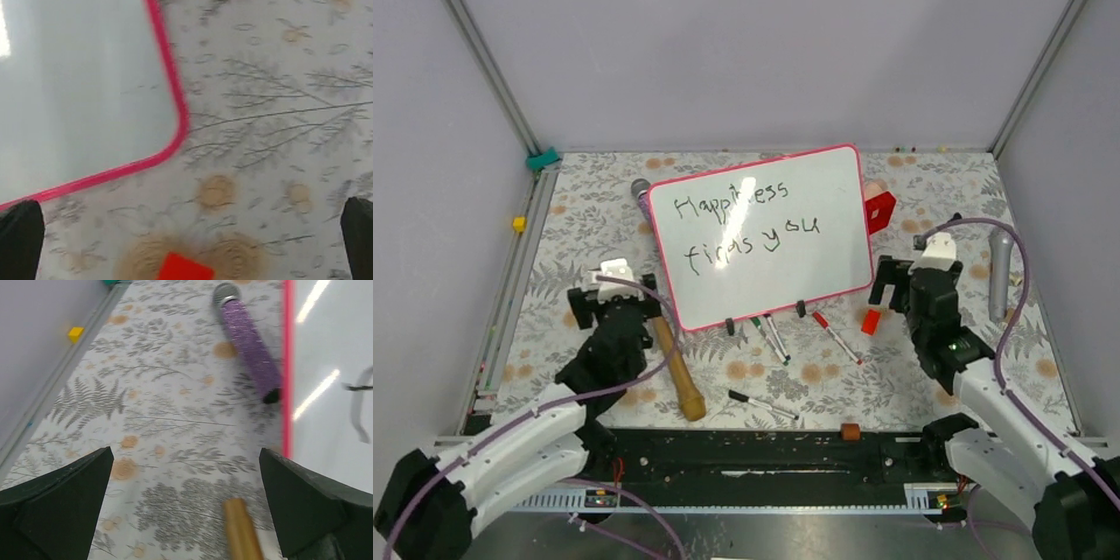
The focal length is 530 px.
(1) Give an estimate of the distance between the spot at [350, 44] and the spot at [86, 78]. (Unit: centimetres) Leave out the unit.
Solution: 15.9
(2) Looking at this photo, what's the depth of the spot at [66, 61]? (Unit: centimetres) Leave out the unit.
Solution: 25.0
(3) Range to the spot at [86, 78]? (Unit: centimetres) Leave out the unit.
Solution: 25.5
(4) Checking: how far is the spot at [256, 41] from my camera right now? (Unit: centimetres) Leave out the unit.
Solution: 32.1
